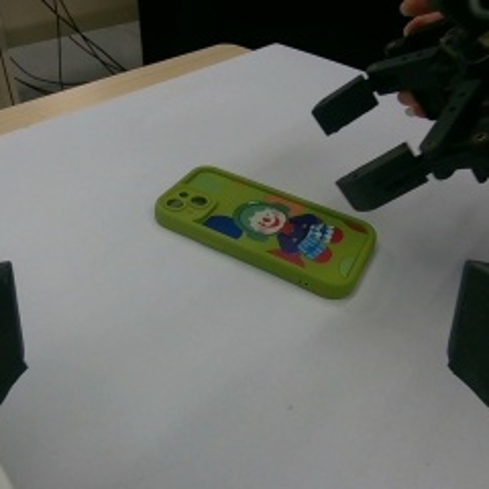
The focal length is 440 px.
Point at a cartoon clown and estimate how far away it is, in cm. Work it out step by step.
Location: (306, 235)
Endpoints: (246, 204), (330, 253)
Span in the image = sqrt((330 - 246)^2 + (253 - 204)^2) = 97 px
Physical span: about 7.2 cm
Distance = focal length * physical span / span in the image = 440 * 7.2 / 97 = 32.7 cm
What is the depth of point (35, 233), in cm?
31.4
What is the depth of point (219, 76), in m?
0.550
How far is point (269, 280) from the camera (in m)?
0.288
